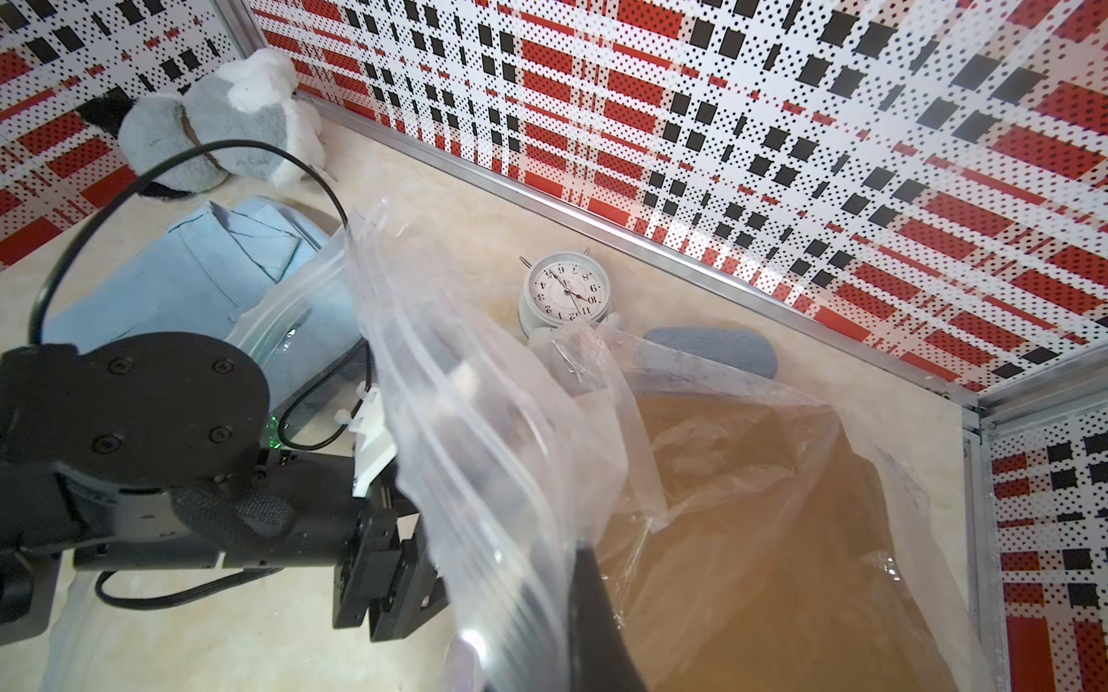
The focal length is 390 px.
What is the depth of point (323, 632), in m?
0.335
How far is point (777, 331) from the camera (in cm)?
53.8
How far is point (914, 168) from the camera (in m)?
0.376
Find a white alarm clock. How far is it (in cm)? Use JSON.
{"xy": [567, 289], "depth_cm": 47.4}
